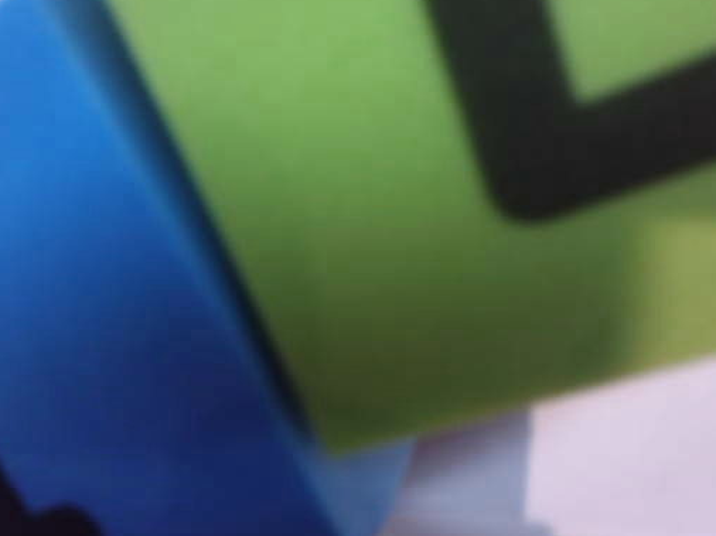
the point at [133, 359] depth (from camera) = 5 centimeters.
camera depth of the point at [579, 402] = 10 centimeters.
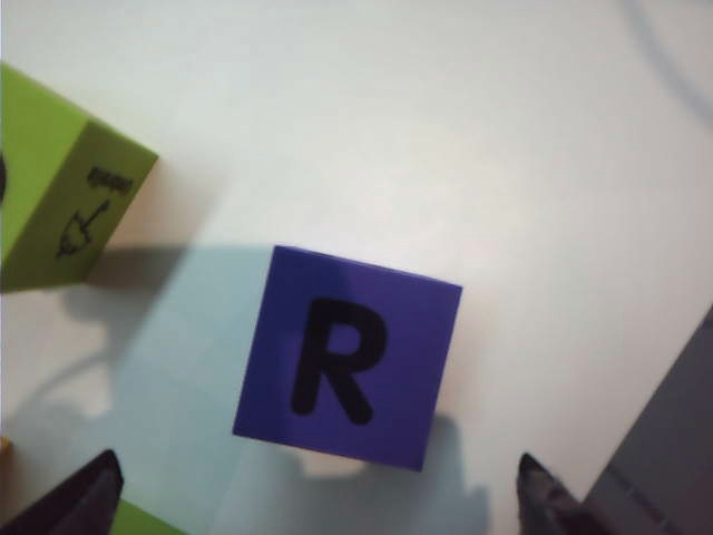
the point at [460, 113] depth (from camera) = 18 centimeters.
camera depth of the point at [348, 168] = 18 centimeters.
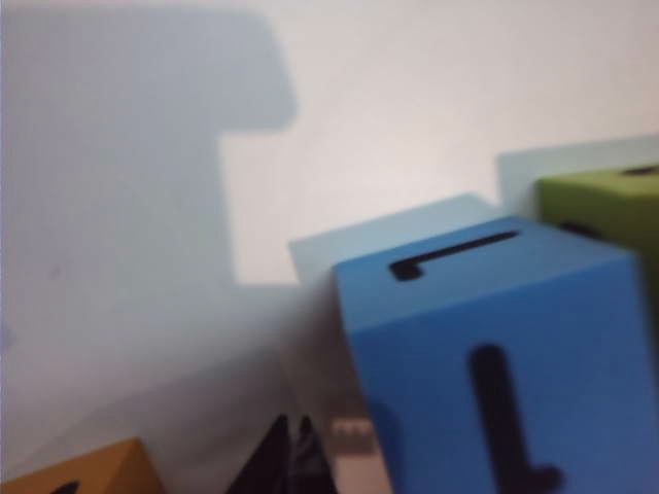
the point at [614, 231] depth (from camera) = 10 centimeters.
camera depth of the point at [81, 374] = 13 centimeters.
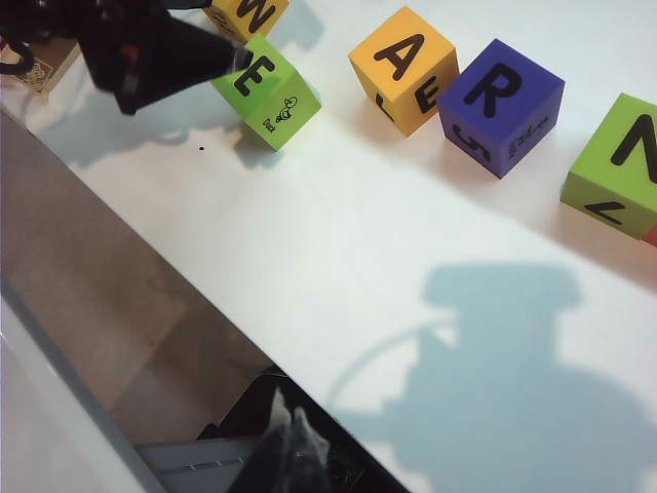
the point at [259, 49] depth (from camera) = 34 centimeters.
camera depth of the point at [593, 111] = 30 centimeters.
